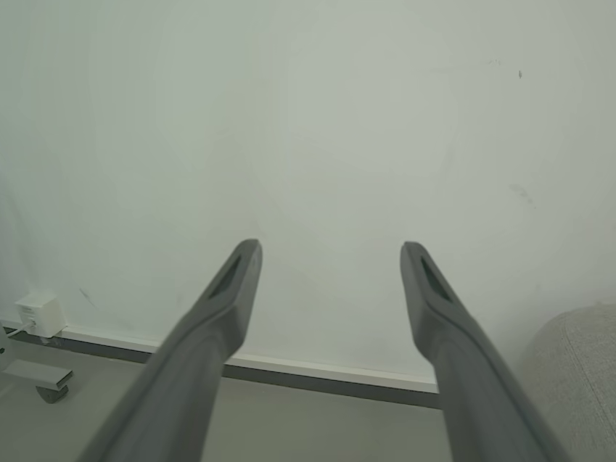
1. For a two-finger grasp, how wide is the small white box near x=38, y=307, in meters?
0.096 m
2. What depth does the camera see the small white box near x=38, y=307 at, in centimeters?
81.3 cm
